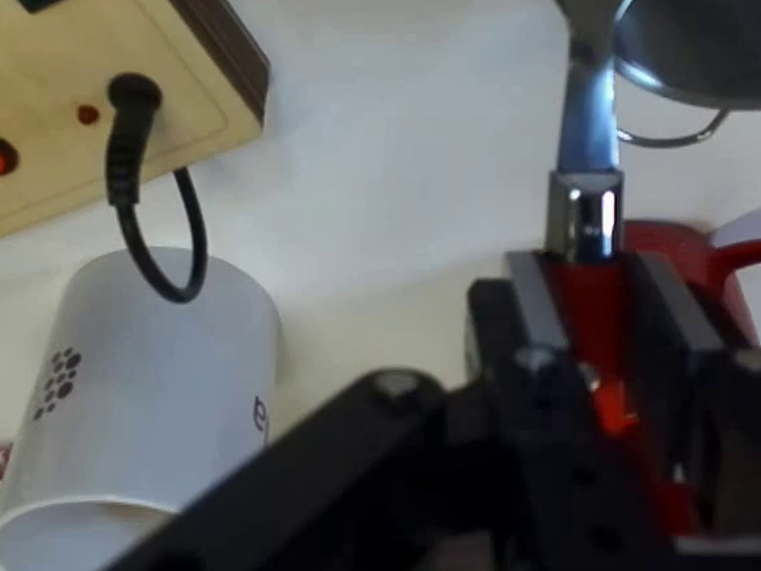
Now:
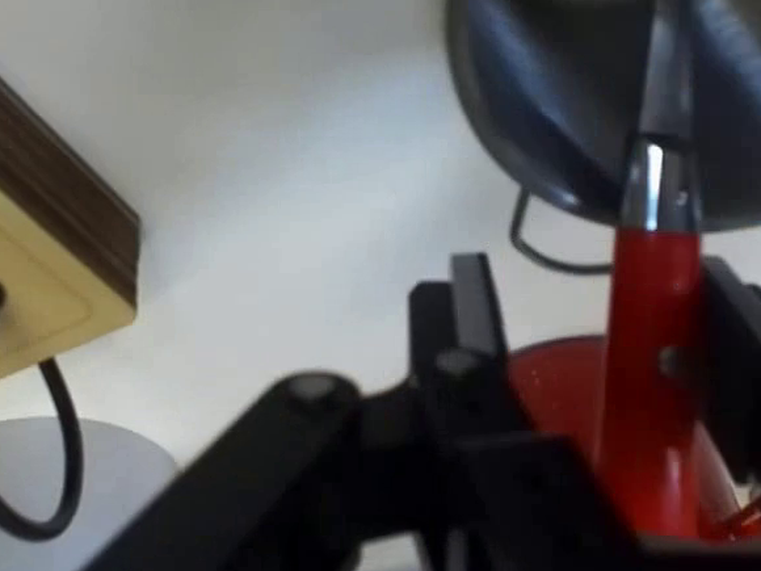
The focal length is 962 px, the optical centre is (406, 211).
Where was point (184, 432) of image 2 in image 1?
[286, 277]
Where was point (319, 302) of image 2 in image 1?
[413, 160]
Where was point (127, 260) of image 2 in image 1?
[259, 90]
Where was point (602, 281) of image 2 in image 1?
[664, 166]
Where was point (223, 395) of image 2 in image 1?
[324, 244]
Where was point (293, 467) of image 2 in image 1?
on the gripper
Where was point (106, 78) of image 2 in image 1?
out of view
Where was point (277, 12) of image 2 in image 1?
out of view
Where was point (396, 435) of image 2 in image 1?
on the gripper
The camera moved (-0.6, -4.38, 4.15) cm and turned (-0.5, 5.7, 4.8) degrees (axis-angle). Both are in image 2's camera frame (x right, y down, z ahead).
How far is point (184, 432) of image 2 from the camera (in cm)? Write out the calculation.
Same point in image 1: (286, 277)
Lens distortion: small
With the camera's turn undone = (286, 277) rotated by (0.5, -5.7, -4.8) degrees = (193, 284)
Disparity in y = 284 - 432 = -148 px
Pixels from centre = 284 - 211 = 73 px
Depth = (focal length * move down - pixels from centre * move ahead) / disparity = (962 * (-4.38) - 73 * 4.15) / (-148) = (-4213.56 - 302.95) / (-148) = -4516.51 / (-148) = 30.5 cm
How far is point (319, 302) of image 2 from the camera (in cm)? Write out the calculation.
Same point in image 1: (413, 160)
Lens distortion: small
With the camera's turn undone = (413, 160) rotated by (0.5, -5.7, -4.8) degrees = (312, 155)
Disparity in y = 155 - 302 = -147 px
Pixels from centre = 155 - 211 = -56 px
Depth = (focal length * move down - pixels from centre * move ahead) / disparity = (962 * (-4.38) - (-56) * 4.15) / (-147) = (-4213.56 - (-232.4)) / (-147) = -3981.16 / (-147) = 27.1 cm
